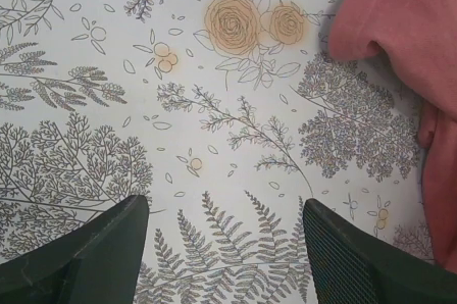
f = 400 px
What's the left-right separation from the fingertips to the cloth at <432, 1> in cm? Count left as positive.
-14.0

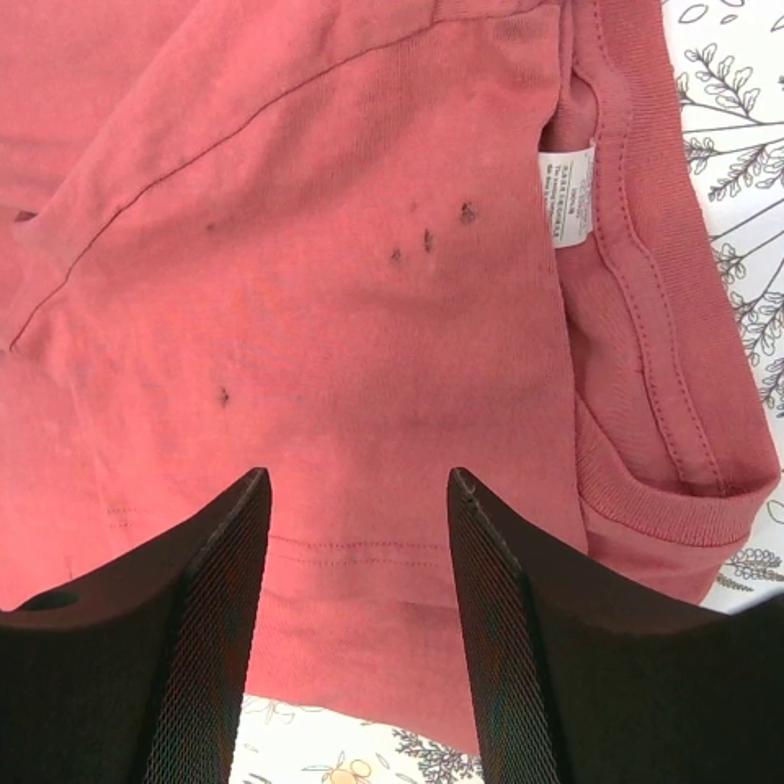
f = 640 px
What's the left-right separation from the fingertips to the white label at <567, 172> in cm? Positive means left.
-5.3

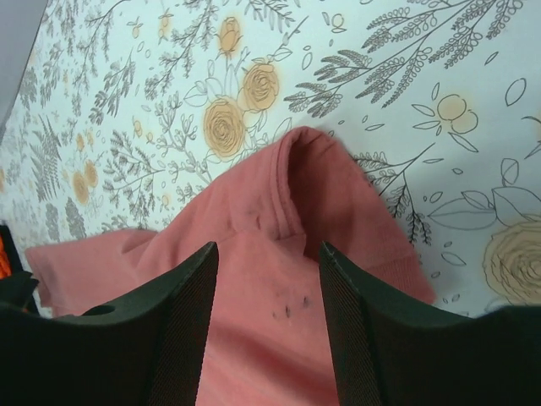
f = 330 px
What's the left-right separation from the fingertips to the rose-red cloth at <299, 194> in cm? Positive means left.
-1.7

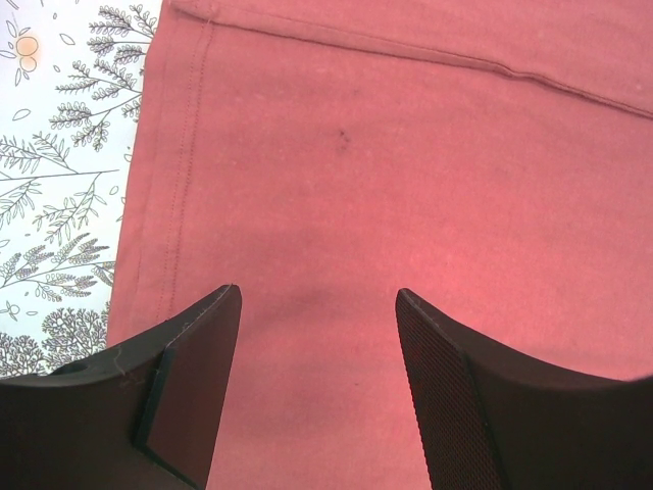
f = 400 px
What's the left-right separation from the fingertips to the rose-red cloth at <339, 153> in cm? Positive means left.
-1.2

